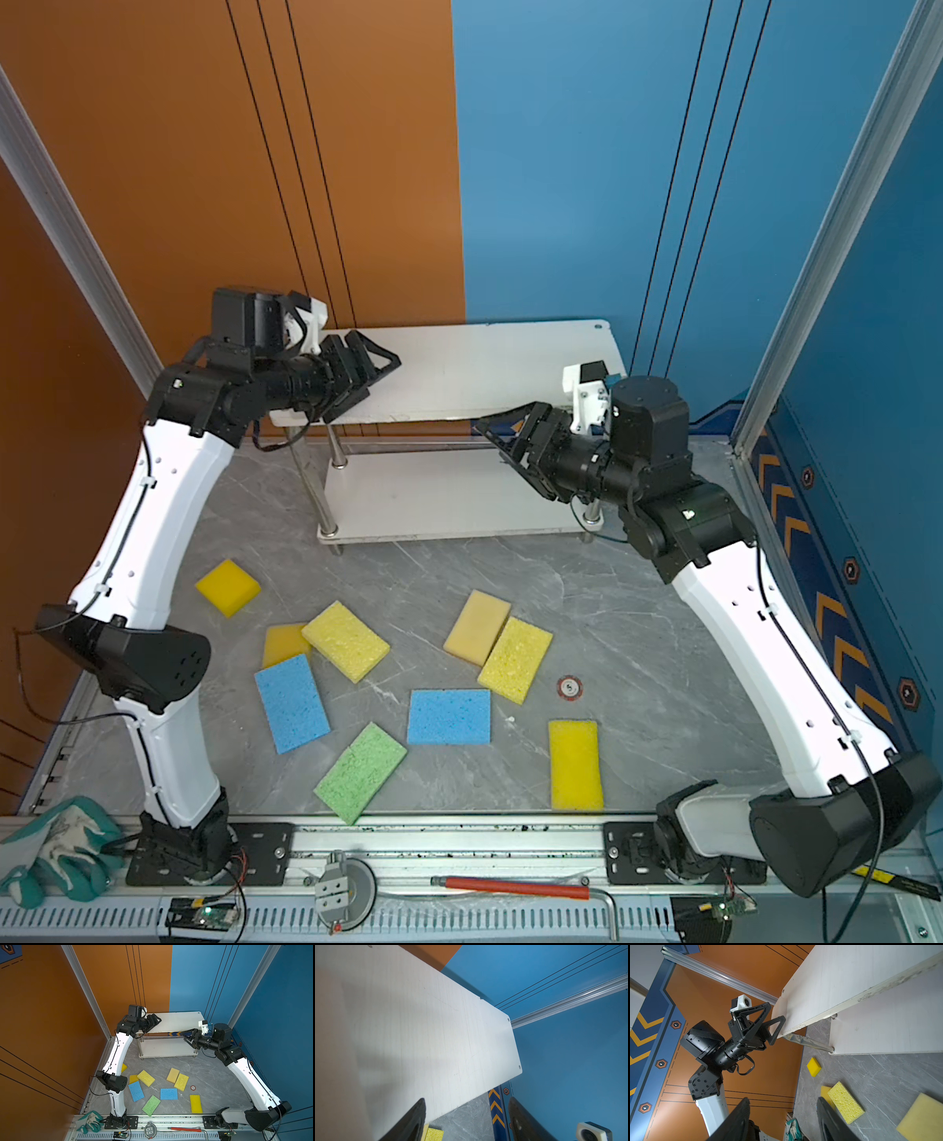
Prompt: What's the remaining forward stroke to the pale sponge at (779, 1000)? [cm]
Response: roughly 31.3 cm

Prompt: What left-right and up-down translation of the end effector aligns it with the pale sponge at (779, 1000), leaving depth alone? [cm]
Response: 0.6 cm to the left / 3.3 cm up

